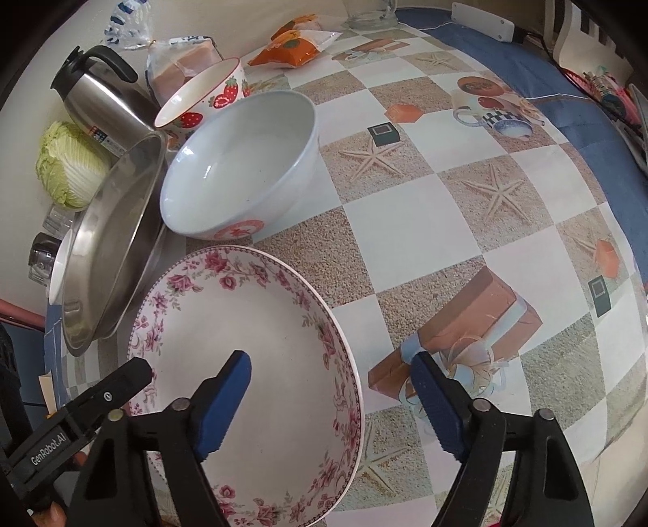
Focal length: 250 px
Determine the distance from the white bowl seen at column 243, row 162 to point column 262, row 382. (Unit: cm) Just the number. 15.5
how far away is the white bowl seen at column 243, row 162 from the camera in this shot
(Unit: cm) Just the number. 17.4
what is distance of the table seen at column 410, row 227 to the camera
(Unit: cm) Just the number. 13.7
Is the strawberry bowl seen at column 207, row 97 at a shallower depth than point column 455, row 469? Write 1 for yes and 0 for no. 0
Report the depth value at the floral plate seen at column 259, row 325. (Unit: cm) Just the number. 13.8
Would you say point column 407, row 404 is behind point column 414, row 169, depth-wise, from the camera's view? Write 1 for yes and 0 for no. 0
Is it point column 262, row 382 or point column 509, row 373 that's farther from the camera? point column 262, row 382
In the actual world, the strawberry bowl seen at column 207, row 97 is how far from point column 413, row 314, in cm? Just the number. 23.5
